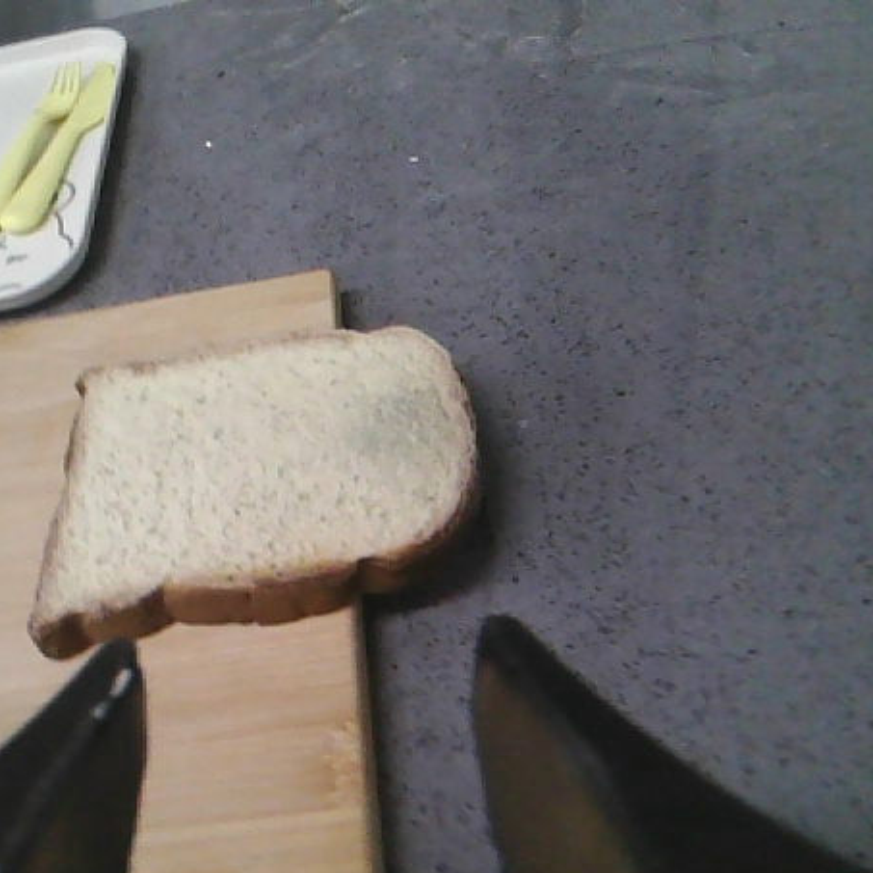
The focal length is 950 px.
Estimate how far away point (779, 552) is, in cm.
28.1
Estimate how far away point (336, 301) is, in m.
0.384
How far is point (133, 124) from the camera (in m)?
0.555
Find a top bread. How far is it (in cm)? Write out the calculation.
Location: (263, 482)
Edges: (55, 517), (475, 449)
Size in the image = √((475 - 55)² + (517 - 449)²) = 425 px
Physical size ≈ 13.6 cm
Distance = focal length · physical size / size in the image = 950 · 13.6 / 425 = 30.4 cm
